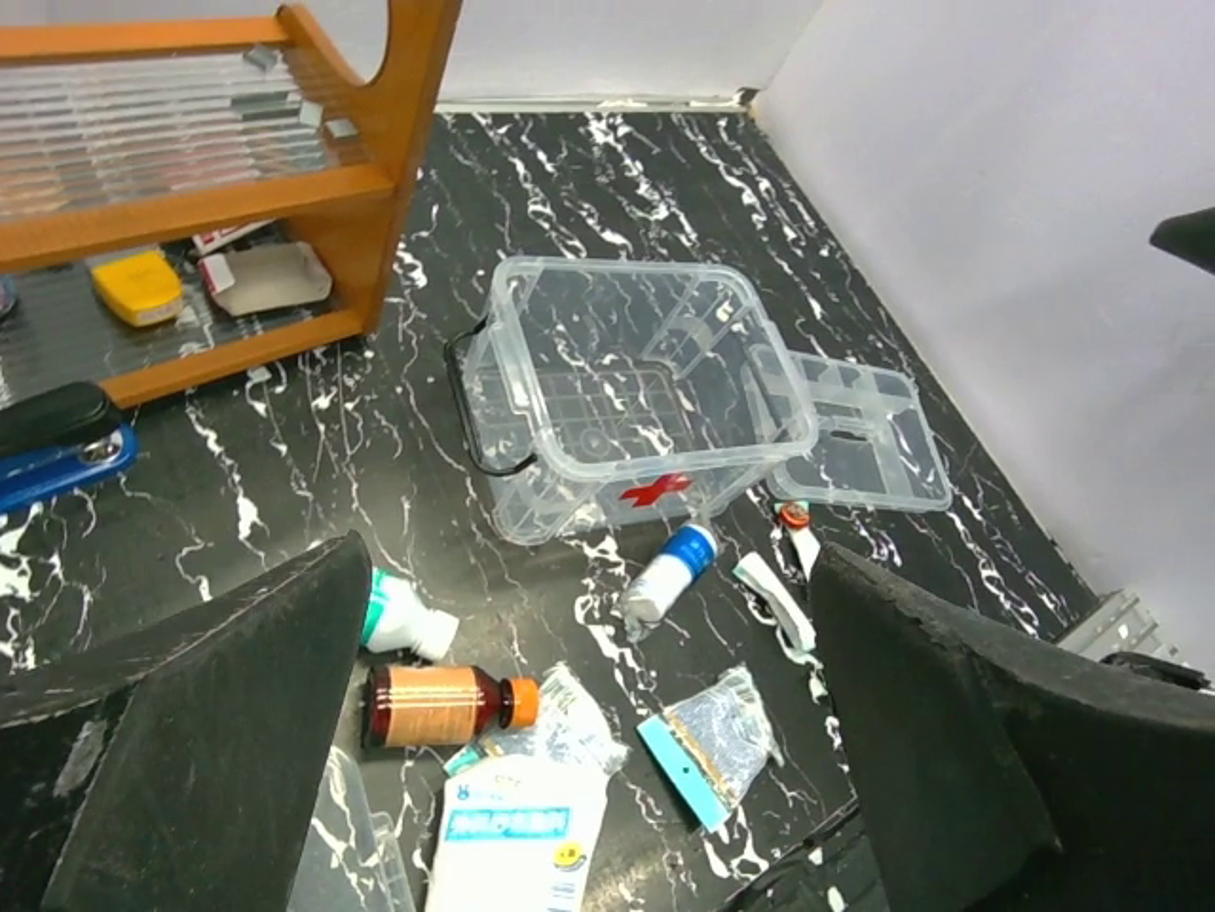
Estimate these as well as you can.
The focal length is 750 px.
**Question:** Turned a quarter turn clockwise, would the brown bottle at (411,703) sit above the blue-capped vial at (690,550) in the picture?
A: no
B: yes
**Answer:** B

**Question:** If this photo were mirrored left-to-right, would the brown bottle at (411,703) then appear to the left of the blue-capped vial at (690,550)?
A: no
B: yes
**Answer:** A

